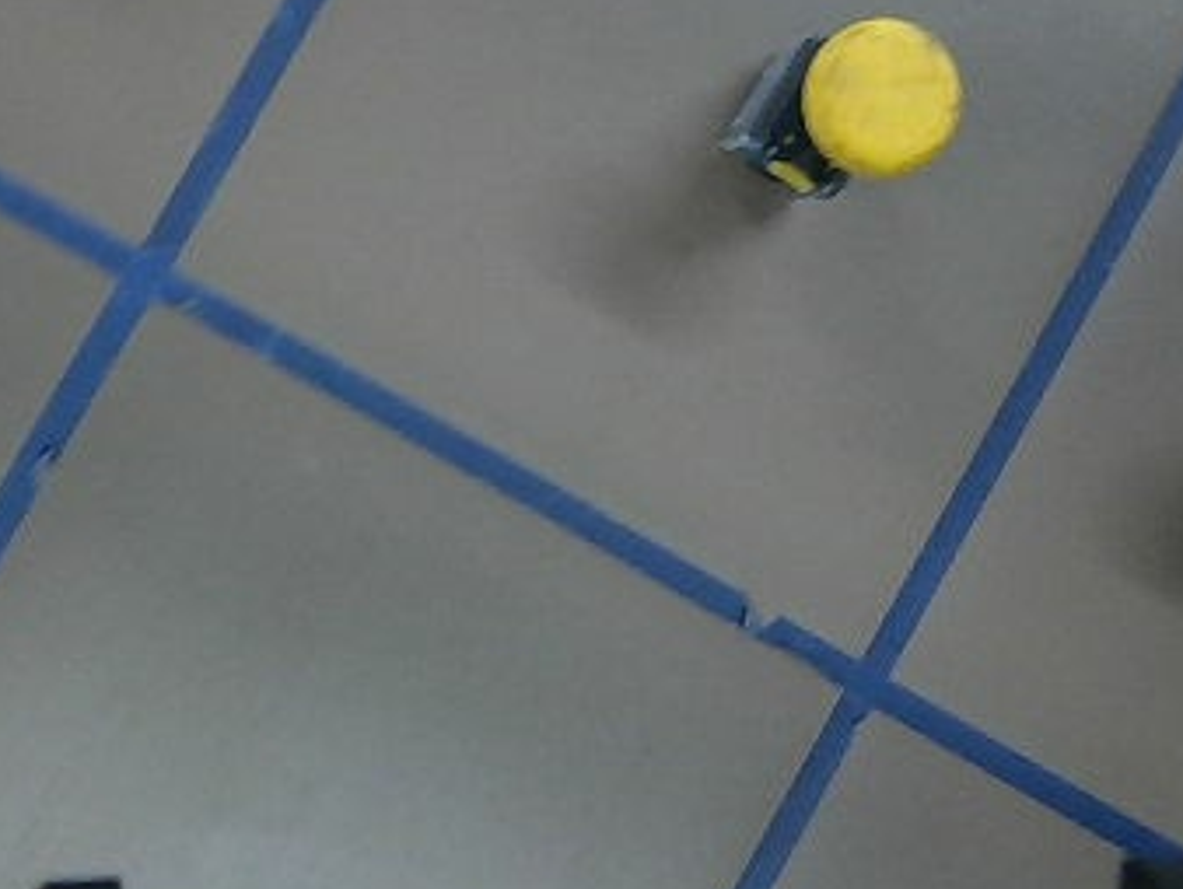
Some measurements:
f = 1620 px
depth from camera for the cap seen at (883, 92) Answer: 0.389 m
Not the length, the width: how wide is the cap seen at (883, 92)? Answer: 0.038 m
